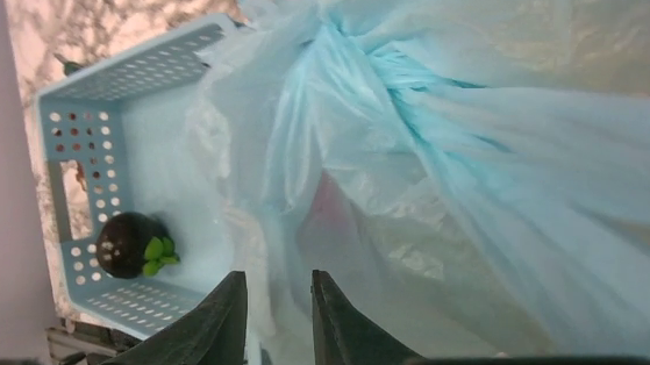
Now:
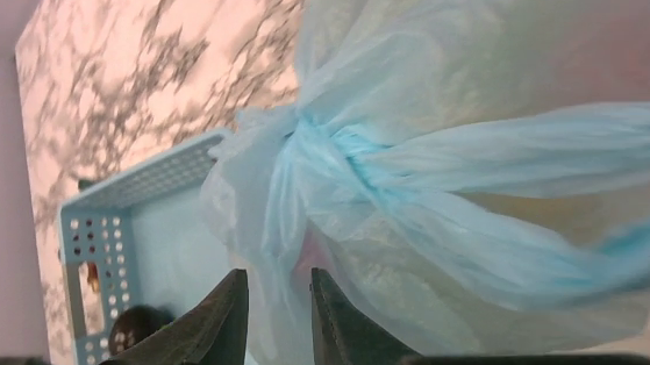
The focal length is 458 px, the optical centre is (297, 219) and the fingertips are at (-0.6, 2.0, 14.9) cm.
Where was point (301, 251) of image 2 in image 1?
[314, 208]
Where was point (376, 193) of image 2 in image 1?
[428, 150]
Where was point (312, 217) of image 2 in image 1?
[331, 172]
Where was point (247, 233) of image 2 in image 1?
[243, 180]
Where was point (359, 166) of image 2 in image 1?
[407, 106]
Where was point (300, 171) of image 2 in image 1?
[318, 103]
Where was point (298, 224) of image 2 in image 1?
[309, 175]
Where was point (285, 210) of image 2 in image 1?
[293, 155]
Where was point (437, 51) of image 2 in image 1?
out of view
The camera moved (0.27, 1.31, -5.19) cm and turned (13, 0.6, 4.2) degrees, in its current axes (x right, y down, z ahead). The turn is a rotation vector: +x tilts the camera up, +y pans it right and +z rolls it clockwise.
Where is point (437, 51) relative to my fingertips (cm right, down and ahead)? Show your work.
Same point in image 1: out of view, so can't triangulate
Depth by eye: about 15.1 cm
Right of the camera = (x - centre x) * depth / focal length = (437 - 297) * 15.1 / 458 = 4.6 cm
Down from the camera = (y - centre y) * depth / focal length = (51 - 219) * 15.1 / 458 = -5.5 cm
From the fingertips = (right, down, depth) - fingertips = (4.6, -5.5, 15.1) - (-0.6, 2.0, 14.9) = (5.2, -7.5, 0.2) cm
Between the fingers? no
